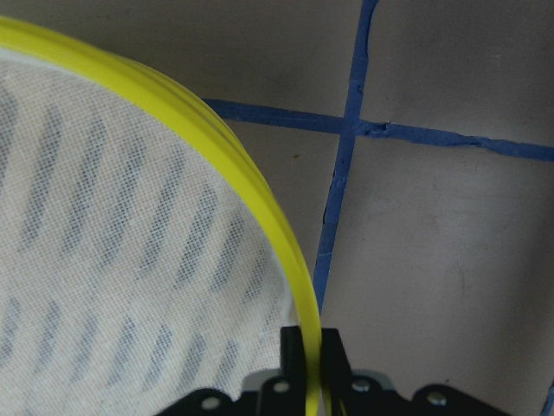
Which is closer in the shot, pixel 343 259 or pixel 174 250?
pixel 174 250

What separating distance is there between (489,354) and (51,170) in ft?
1.100

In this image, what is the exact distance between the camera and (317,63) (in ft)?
0.755

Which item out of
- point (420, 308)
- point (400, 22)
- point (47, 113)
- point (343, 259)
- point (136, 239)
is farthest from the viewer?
point (420, 308)

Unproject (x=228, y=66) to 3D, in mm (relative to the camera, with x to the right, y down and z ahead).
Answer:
(-28, -78, 221)

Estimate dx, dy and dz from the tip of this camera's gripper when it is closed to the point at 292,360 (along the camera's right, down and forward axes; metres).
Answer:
(-0.007, -0.008, -0.029)

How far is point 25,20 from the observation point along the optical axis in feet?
0.642

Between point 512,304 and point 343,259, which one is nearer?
point 343,259

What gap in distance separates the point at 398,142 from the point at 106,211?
18.0 centimetres

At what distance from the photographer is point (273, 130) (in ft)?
0.774

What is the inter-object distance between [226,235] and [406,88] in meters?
0.157

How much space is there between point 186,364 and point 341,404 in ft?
0.264

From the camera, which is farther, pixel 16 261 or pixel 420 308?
pixel 420 308

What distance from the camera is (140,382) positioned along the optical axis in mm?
166

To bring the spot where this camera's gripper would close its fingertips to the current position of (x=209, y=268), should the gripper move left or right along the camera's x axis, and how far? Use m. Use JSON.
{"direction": "left", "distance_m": 0.039}

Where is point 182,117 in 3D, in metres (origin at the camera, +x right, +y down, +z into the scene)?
(-0.027, -0.025, 0.113)

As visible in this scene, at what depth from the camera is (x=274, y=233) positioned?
126mm

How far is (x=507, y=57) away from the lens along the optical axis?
0.252 m

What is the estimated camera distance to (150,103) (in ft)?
0.364

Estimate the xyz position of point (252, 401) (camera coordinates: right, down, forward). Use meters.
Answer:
(-0.007, 0.055, 0.114)

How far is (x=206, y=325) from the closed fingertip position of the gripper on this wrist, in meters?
0.042

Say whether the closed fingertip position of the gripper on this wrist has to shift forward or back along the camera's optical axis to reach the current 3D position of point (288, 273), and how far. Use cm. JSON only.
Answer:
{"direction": "back", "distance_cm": 3.0}

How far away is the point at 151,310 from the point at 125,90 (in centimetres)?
8.9

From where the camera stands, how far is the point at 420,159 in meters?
0.260

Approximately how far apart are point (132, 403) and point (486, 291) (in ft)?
0.844

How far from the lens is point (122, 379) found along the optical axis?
165 millimetres

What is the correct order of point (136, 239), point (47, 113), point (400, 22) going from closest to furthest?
point (47, 113), point (136, 239), point (400, 22)
